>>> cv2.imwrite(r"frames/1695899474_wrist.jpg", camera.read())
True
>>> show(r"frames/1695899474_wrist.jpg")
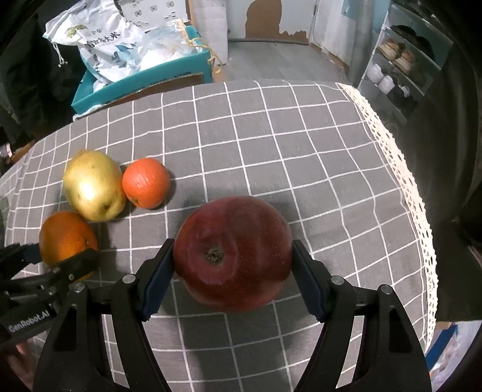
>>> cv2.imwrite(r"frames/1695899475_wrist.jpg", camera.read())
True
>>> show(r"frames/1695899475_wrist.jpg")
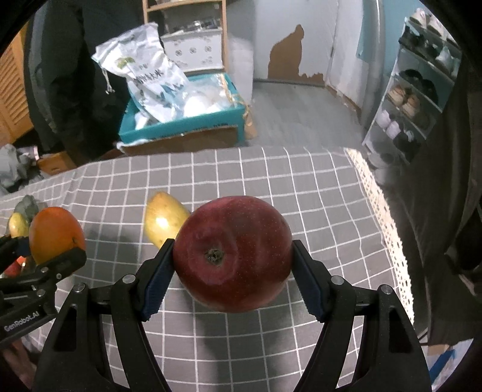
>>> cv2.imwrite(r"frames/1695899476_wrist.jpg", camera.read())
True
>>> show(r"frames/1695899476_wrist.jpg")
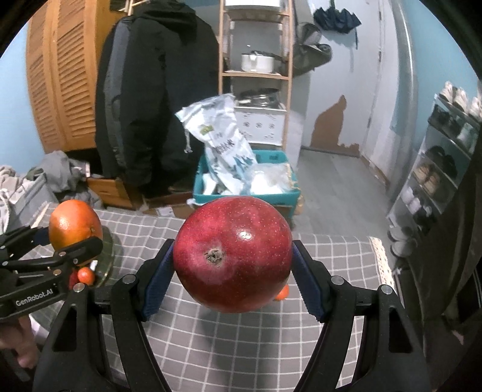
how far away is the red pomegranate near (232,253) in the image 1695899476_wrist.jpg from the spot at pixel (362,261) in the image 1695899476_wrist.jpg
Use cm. Approx. 43.1 cm.
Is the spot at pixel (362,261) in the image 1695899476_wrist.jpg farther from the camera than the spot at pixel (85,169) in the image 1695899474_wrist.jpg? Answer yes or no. Yes.
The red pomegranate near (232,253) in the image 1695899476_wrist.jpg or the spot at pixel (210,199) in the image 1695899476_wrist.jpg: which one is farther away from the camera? The spot at pixel (210,199) in the image 1695899476_wrist.jpg.
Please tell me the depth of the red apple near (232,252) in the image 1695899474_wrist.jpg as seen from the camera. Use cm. Approx. 7.8 cm.
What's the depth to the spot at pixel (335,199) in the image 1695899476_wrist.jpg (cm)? Approx. 108.7 cm.
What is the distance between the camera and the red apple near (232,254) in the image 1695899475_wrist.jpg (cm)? Approx. 7.8 cm.
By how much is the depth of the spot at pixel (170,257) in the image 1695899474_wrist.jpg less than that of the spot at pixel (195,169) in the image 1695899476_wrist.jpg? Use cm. 63.6 cm.
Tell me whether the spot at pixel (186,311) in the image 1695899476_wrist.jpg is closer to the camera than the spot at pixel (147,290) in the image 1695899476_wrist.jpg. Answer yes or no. No.
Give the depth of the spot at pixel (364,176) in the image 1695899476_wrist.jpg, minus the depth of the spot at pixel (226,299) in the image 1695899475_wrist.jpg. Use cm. 123.6 cm.
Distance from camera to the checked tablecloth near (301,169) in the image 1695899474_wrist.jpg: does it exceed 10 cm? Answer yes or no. Yes.
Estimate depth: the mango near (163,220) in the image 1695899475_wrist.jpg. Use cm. Approx. 20.6 cm.
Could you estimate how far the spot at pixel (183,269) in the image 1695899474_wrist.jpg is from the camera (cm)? Approx. 8.5 cm.
